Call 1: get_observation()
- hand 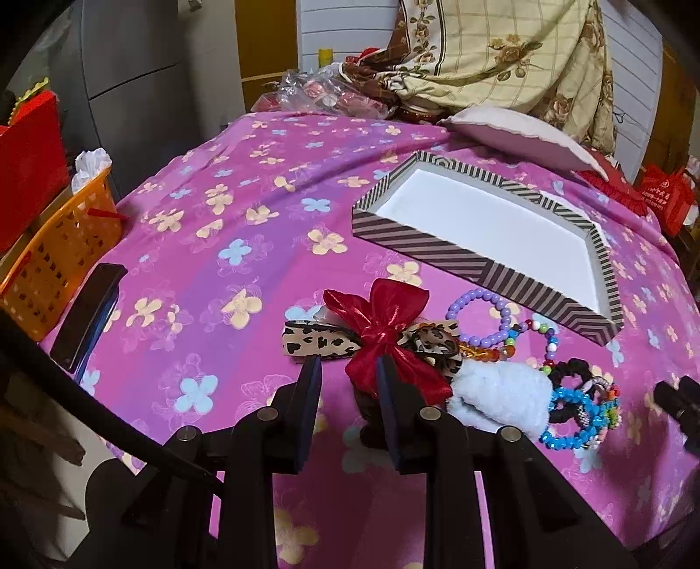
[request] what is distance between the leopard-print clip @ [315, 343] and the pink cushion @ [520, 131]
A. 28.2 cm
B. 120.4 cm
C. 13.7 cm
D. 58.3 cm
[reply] D
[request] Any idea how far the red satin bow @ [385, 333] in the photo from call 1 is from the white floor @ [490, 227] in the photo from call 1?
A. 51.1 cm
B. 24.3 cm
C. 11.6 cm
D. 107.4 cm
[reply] B
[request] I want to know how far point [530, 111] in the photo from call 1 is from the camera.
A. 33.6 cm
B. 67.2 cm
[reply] B
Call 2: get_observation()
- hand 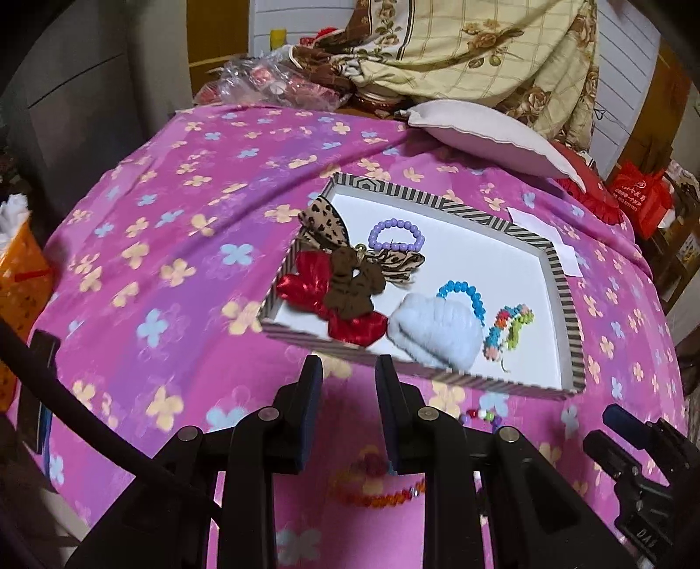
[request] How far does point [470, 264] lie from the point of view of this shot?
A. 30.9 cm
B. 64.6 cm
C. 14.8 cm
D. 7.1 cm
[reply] A
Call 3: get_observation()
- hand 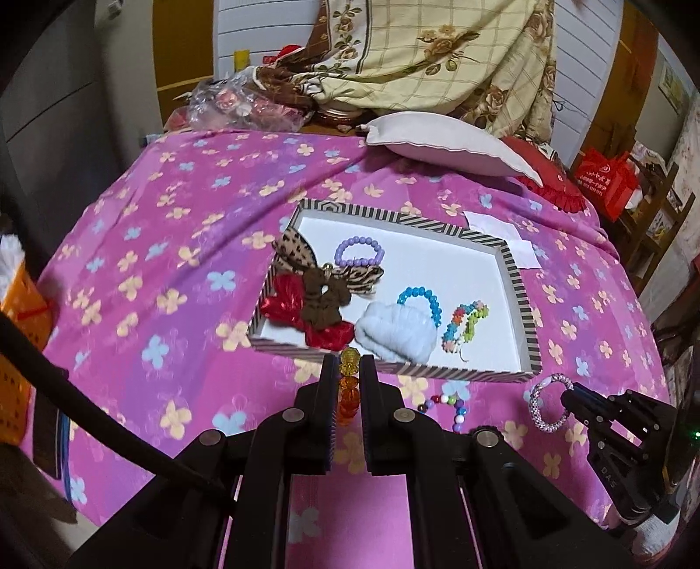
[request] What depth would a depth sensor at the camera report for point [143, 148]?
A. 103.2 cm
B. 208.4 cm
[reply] A
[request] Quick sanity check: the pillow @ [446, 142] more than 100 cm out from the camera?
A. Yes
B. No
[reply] B
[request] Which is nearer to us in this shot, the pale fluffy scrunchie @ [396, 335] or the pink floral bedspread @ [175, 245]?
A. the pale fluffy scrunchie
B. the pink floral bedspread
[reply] A
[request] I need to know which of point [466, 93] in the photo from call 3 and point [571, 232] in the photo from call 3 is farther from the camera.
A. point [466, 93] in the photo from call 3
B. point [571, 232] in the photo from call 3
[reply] A
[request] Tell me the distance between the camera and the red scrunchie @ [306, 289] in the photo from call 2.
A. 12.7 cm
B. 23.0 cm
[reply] B
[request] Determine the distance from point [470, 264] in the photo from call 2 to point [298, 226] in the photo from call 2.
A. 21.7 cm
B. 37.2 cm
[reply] A
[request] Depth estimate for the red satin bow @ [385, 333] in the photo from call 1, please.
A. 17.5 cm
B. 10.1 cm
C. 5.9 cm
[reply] A
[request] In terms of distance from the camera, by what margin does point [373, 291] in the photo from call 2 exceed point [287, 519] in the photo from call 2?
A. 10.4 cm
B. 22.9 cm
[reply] A
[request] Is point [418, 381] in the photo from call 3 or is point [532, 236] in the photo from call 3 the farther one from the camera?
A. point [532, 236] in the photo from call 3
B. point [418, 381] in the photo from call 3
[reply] A
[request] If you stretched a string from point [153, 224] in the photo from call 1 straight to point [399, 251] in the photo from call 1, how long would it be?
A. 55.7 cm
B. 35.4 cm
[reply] B
